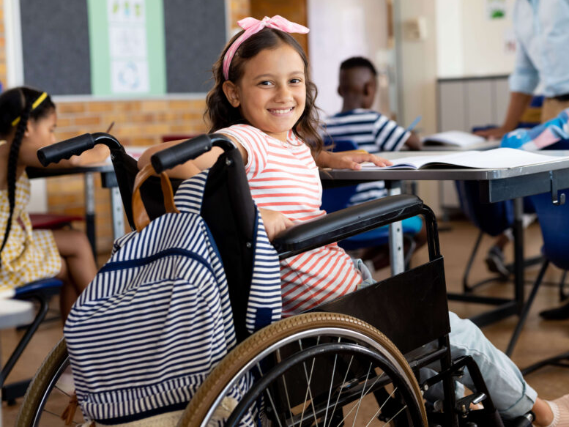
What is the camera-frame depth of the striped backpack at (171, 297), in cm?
104.8
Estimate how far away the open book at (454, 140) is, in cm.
270.7
